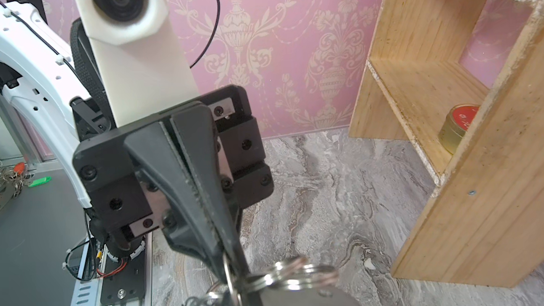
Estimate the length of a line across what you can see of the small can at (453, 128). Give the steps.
True size ≈ 7.2 cm
Edge pixels: (443, 147), (467, 104)
Apparent size = √((467 − 443)² + (147 − 104)²) = 49 px
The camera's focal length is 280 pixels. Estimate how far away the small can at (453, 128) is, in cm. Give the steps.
Depth = focal length × true size ÷ apparent size = 280 × 7.2 ÷ 49 = 41.1 cm
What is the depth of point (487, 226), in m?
0.400
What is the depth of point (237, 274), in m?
0.091
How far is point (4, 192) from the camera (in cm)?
63.8
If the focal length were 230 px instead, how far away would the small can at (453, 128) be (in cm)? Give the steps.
Depth = focal length × true size ÷ apparent size = 230 × 7.2 ÷ 49 = 33.8 cm
